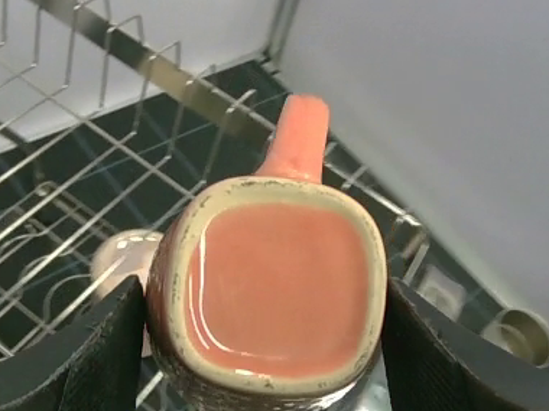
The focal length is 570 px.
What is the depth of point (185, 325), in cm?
10.9
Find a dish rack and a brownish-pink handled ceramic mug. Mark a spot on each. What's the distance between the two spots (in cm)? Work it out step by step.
Dish rack: at (75, 169), depth ≈ 74.5 cm
Brownish-pink handled ceramic mug: at (267, 277), depth ≈ 11.4 cm
Difference across the image ≈ 27.5 cm
Depth difference = 74.5 − 11.4 = 63.1 cm
Distance = √(difference across the image² + depth difference²) = √(27.5² + 63.1²) = 68.8 cm
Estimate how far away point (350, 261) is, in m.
0.115
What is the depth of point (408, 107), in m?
0.860
